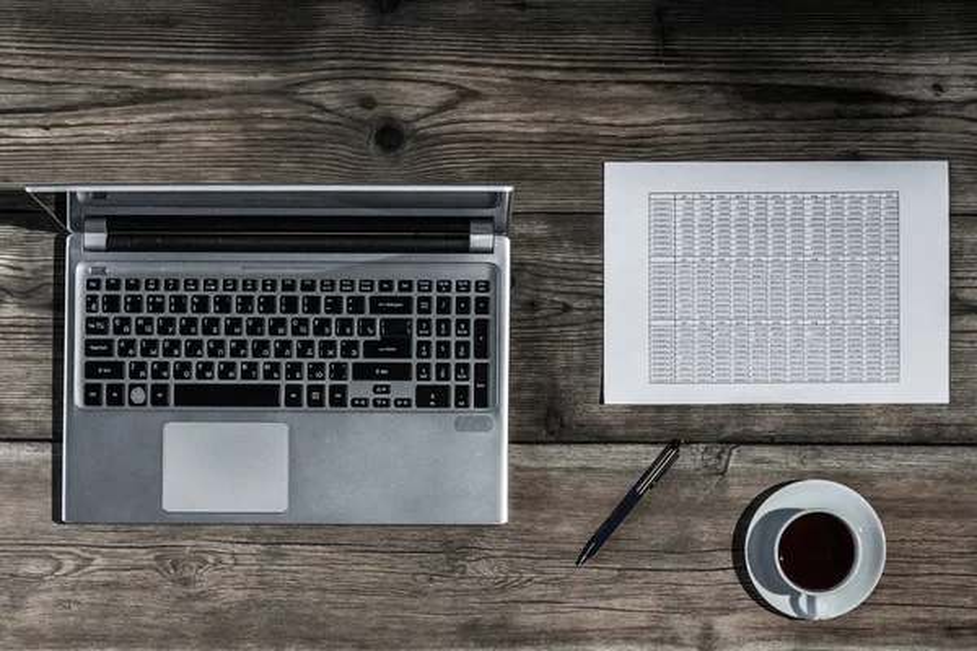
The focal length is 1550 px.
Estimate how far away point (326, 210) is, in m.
1.300
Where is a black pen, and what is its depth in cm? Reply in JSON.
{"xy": [630, 498], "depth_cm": 133.4}
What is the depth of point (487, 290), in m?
1.306
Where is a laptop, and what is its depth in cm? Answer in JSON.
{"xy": [285, 355], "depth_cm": 130.7}
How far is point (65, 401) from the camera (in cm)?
130.5
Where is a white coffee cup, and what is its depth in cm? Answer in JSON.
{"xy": [813, 594], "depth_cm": 129.8}
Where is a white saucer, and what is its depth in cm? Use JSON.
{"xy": [782, 515], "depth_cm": 132.7}
